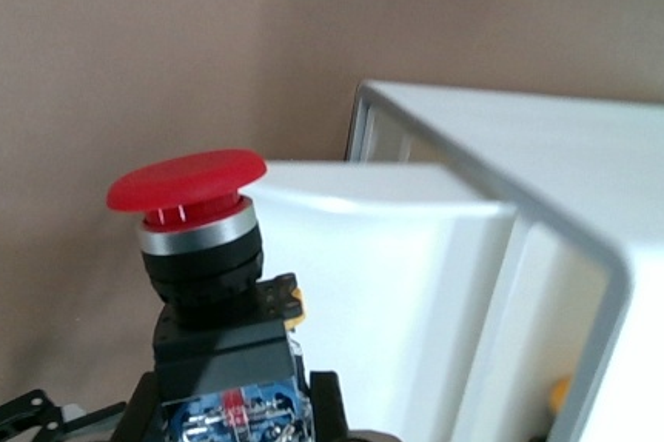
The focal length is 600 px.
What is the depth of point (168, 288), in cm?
14.7
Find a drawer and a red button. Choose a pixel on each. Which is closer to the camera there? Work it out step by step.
Drawer: at (398, 276), depth ≈ 33.4 cm
Red button: at (185, 187), depth ≈ 14.0 cm
Comparison: 14.0 < 33.4
Closer: red button
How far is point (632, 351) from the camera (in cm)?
23.4
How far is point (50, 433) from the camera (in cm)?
38.1
